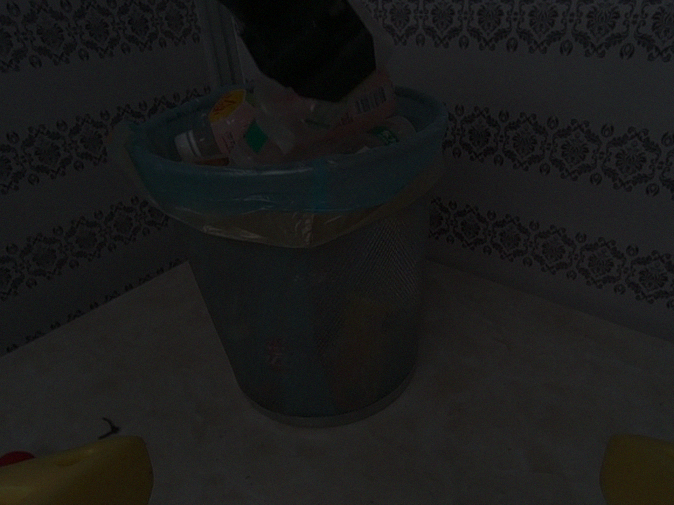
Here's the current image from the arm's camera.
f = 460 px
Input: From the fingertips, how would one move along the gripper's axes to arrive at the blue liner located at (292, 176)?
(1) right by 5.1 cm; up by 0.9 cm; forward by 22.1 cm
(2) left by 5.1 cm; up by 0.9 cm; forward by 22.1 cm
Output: 2
